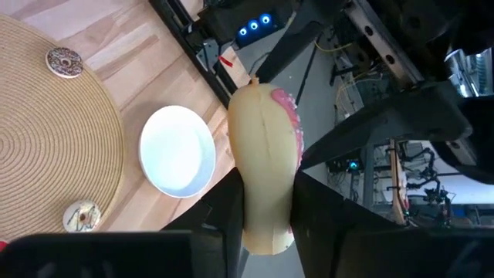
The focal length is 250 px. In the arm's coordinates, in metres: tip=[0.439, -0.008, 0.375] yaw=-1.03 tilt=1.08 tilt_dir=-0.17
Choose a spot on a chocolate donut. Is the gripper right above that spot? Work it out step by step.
Chocolate donut: pixel (64, 60)
Going straight down, the gripper lands at: (35, 216)
Error right in the picture ≈ -0.026 m, ignoring height (the point only appears right of the landing spot because of the viewpoint)
Error up in the picture ≈ 0.229 m
Picture right, in the arm's axes = (cos(yaw), sin(yaw)) = (cos(-1.03), sin(-1.03)) = (0.515, -0.857)
Picture up, in the arm's axes = (-sin(yaw), cos(yaw)) = (0.857, 0.515)
Move = error right · picture right + error up · picture up = -0.026 · (0.515, -0.857) + 0.229 · (0.857, 0.515) = (0.183, 0.140) m
New position = tip + move = (0.439, -0.008) + (0.183, 0.140) = (0.622, 0.132) m
Distance to move = √(0.183² + 0.140²) = 0.230 m
Lined up (within 0.02 m)? 0.230 ≥ 0.02, so no
